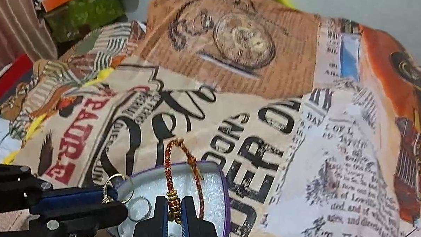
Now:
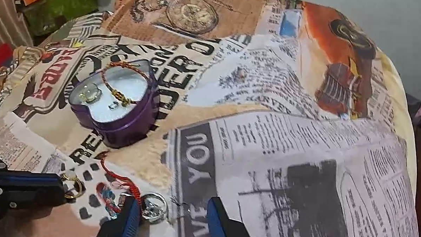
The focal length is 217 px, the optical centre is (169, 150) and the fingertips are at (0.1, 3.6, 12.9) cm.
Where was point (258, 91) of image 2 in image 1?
[355, 222]
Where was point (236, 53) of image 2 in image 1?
[317, 126]
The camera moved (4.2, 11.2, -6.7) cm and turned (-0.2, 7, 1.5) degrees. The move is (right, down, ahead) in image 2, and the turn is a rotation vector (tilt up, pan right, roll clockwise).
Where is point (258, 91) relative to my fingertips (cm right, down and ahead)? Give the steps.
Match in image 1: (355, 222)
Lens distortion: too large to triangulate
Depth ~ 20.0 cm
Right of the camera ~ 9.0 cm
Down from the camera ~ -5.9 cm
From the fingertips = (right, down, depth) - fingertips = (9.0, -5.9, 20.0) - (0.1, 3.6, 12.9) = (8.9, -9.5, 7.1) cm
Between the fingers? no
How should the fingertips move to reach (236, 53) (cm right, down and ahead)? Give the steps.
Match in image 1: (317, 126)
Lens distortion: too large to triangulate
Depth ~ 28.8 cm
Right of the camera ~ 9.9 cm
Down from the camera ~ -14.4 cm
From the fingertips = (right, down, depth) - fingertips = (9.9, -14.4, 28.8) - (0.1, 3.6, 12.9) = (9.8, -18.0, 15.9) cm
Between the fingers? no
